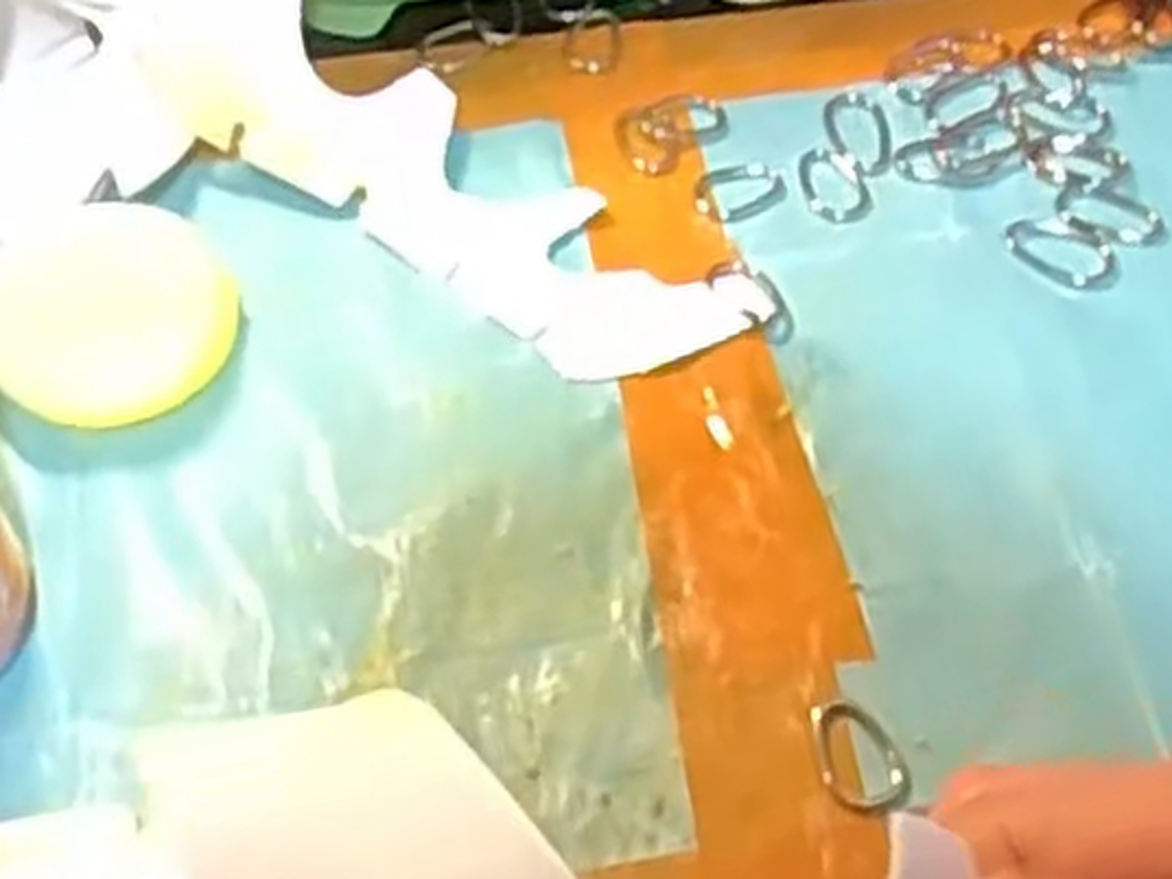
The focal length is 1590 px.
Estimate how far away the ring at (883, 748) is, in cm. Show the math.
Opposite edges: (856, 703), (856, 814)
True size: about 2.8 cm
Apparent size = 814 - 703 = 111 px
Distance = focal length * true size / apparent size = 1590 * 2.8 / 111 = 40.1 cm
